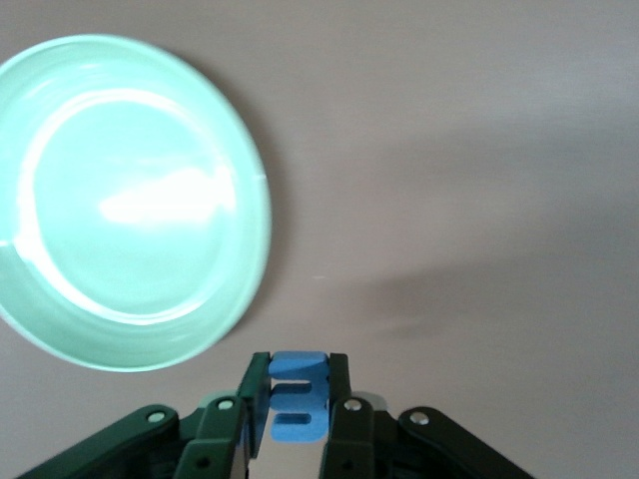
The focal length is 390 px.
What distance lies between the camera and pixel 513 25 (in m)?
0.21

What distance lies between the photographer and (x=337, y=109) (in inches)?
8.97

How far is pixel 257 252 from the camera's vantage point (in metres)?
0.22

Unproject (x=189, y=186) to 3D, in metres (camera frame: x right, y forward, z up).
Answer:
(-0.084, 0.242, 0.036)

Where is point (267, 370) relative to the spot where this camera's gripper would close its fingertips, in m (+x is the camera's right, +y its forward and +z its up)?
(-0.011, -0.015, 0.013)

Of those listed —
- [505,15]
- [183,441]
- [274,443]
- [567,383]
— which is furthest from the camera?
[274,443]

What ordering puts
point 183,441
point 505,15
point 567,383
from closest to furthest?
point 183,441 → point 505,15 → point 567,383

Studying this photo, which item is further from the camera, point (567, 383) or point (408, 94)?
point (567, 383)

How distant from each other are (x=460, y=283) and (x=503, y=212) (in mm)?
50

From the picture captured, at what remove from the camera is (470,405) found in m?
0.25

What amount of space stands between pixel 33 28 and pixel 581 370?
40.3 cm

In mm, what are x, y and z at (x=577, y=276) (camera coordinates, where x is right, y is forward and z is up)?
(153, 231, -20)

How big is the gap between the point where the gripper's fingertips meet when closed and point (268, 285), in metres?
0.10

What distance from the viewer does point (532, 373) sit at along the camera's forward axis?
0.24m

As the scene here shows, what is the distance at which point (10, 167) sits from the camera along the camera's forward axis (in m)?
0.25

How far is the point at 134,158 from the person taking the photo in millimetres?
242

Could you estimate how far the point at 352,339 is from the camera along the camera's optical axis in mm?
252

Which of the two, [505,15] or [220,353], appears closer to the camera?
[505,15]

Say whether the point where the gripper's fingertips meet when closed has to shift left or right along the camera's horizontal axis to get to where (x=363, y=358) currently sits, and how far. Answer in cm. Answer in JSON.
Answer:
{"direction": "right", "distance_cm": 3.7}

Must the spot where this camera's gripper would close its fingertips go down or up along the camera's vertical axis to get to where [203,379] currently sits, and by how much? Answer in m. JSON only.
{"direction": "down", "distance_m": 0.033}

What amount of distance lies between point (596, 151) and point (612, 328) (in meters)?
0.11

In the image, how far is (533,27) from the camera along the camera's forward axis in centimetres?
21.0

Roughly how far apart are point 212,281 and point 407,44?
0.18m

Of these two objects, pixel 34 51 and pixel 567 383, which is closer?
pixel 34 51

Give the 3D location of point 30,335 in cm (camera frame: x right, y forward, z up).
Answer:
(-18.9, 24.8, -6.0)

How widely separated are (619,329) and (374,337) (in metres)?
0.15

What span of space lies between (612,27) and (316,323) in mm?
236
